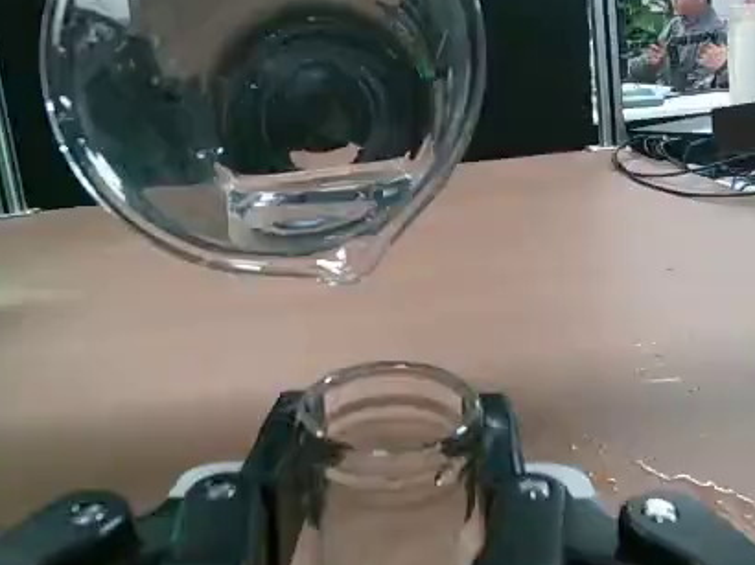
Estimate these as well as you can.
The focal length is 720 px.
Question: The little liquid at (317, 205): lateral and vertical shift needed to align the TCP? Answer in a sentence.
Answer: You'd go 2.5 centimetres left and 4.2 centimetres up.

Question: Along the gripper's pointing direction, how far is the fingertip plane from the little liquid at (317, 205)? Answer in a sentence.
Answer: It's 5.2 centimetres.

Question: Estimate the distance between the fingertips and the conical flask at (394, 420). Answer in a sentence.
Answer: I'd put it at 0.2 centimetres.

